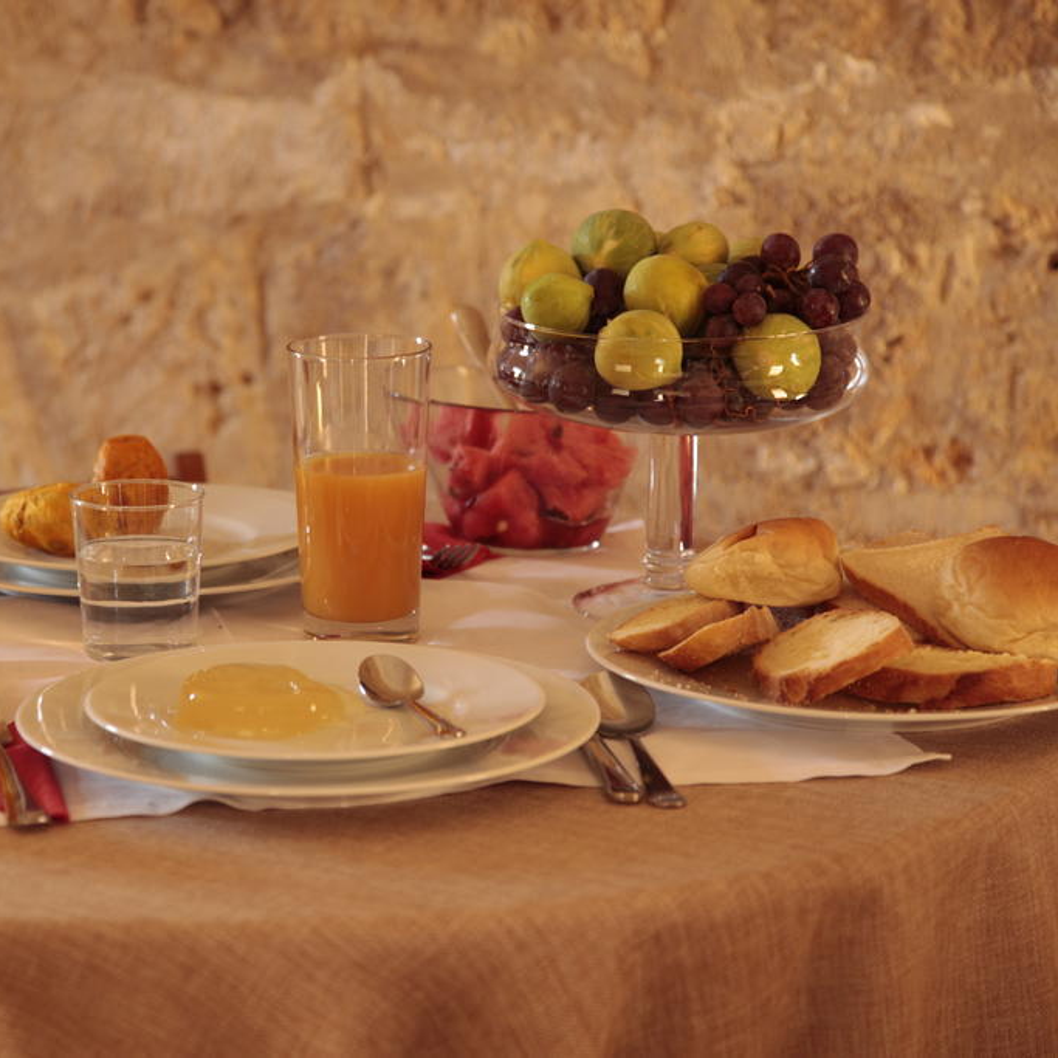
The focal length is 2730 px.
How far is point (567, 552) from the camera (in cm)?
170.8
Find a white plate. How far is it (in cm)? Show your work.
Pixel: (305, 784)
Opposite edges: (20, 731), (577, 745)
Apparent span = √((577 − 20)² + (745 − 731)²) = 557 px
Physical span ≈ 25.4 cm
Depth = focal length × physical span ÷ apparent span = 2730 × 25.4 ÷ 557 = 124.5 cm
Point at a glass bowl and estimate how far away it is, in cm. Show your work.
Pixel: (700, 383)
Opposite edges: (494, 374), (866, 380)
Apparent span = √((866 − 494)² + (380 − 374)²) = 372 px
Physical span ≈ 19.7 cm
Depth = focal length × physical span ÷ apparent span = 2730 × 19.7 ÷ 372 = 144.6 cm
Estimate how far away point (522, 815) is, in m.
1.22
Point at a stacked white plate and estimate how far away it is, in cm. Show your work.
Pixel: (330, 753)
Opposite edges: (20, 725), (597, 725)
Apparent span = 597 − 20 = 577 px
Physical span ≈ 26.7 cm
Depth = focal length × physical span ÷ apparent span = 2730 × 26.7 ÷ 577 = 126.3 cm
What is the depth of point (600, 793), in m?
1.24
